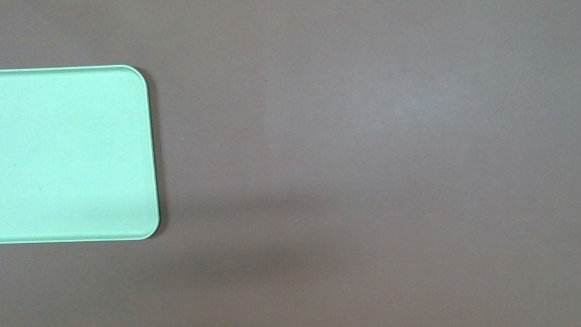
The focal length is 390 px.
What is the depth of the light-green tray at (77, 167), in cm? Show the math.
Actual size: about 26.7 cm
Edge pixels: (75, 68), (79, 240)
Apparent size = sqrt((79 - 75)^2 + (240 - 68)^2) = 172 px
Distance from the camera = focal length * actual size / apparent size = 390 * 26.7 / 172 = 60.5 cm
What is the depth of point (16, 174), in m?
0.609
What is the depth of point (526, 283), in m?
0.613
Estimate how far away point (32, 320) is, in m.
0.652
